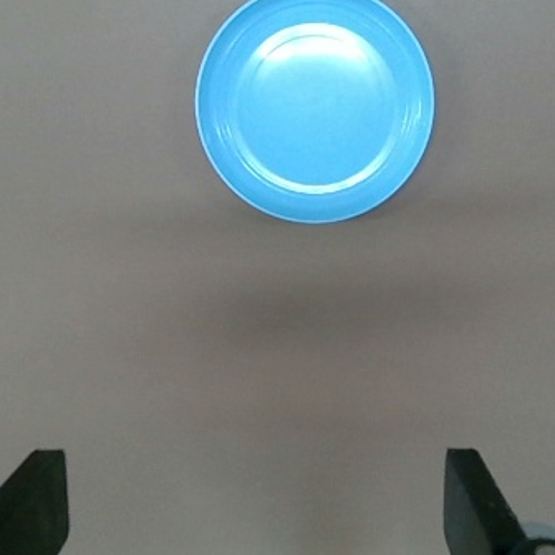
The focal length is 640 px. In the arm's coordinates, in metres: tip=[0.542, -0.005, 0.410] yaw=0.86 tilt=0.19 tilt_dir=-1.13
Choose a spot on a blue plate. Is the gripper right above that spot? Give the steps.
Blue plate: at (313, 80)
Spot straight below the gripper: (322, 171)
Offset right in the picture ~ -0.007 m
Offset up in the picture ~ 0.077 m
Picture right, in the arm's axes = (cos(yaw), sin(yaw)) = (cos(0.86), sin(0.86)) = (0.652, 0.758)
Picture up, in the arm's axes = (-sin(yaw), cos(yaw)) = (-0.758, 0.652)
Move = offset right * picture right + offset up * picture up = -0.007 * (0.652, 0.758) + 0.077 * (-0.758, 0.652) = (-0.063, 0.045) m
Goal = tip + move = (0.542, -0.005) + (-0.063, 0.045) = (0.479, 0.040) m
Length of the move = sqrt((-0.063)**2 + 0.045**2) = 0.077 m
Lined up (within 0.02 m)? 0.077 >= 0.02, so no
